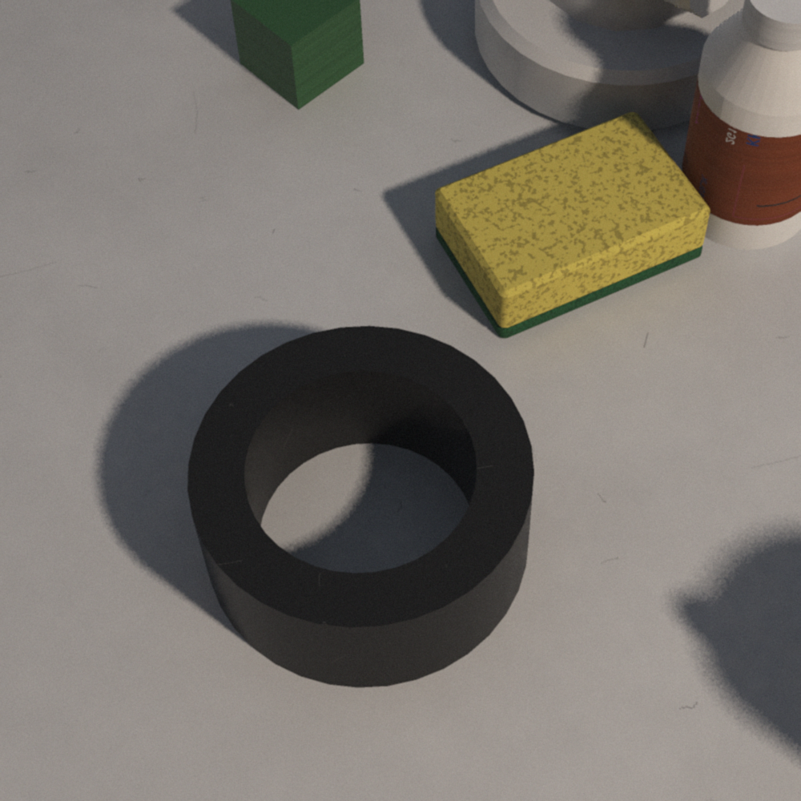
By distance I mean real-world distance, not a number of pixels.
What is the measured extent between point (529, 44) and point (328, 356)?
17.5 centimetres

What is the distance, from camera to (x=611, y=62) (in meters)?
0.648

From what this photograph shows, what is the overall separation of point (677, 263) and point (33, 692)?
287 mm

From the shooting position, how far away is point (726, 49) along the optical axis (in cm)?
57.9

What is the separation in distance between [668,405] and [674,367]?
1.7cm

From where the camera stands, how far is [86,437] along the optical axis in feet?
1.977

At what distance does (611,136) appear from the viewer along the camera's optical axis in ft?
2.083

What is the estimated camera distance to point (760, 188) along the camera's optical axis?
609mm

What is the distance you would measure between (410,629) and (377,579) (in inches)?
0.73

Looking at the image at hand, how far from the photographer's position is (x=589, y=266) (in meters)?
0.606

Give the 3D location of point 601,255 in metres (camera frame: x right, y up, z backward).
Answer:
(0.074, 0.054, -0.606)

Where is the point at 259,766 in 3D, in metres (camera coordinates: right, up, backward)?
(-0.046, -0.119, -0.534)

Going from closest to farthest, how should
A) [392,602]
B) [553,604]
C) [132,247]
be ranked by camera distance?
[392,602] < [553,604] < [132,247]

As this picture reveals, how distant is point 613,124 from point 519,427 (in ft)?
0.510

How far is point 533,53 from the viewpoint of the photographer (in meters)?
0.654

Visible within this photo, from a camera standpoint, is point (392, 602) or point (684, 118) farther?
point (684, 118)

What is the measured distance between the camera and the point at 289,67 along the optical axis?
667 mm

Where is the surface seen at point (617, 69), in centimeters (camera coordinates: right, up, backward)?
(8.5, 13.0, -64.5)

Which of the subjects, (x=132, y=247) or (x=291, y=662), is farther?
(x=132, y=247)

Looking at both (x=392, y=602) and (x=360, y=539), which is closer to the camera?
(x=392, y=602)

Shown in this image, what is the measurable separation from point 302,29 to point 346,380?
17.3 cm

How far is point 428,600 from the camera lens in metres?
0.511

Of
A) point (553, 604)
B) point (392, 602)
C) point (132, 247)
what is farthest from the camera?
point (132, 247)
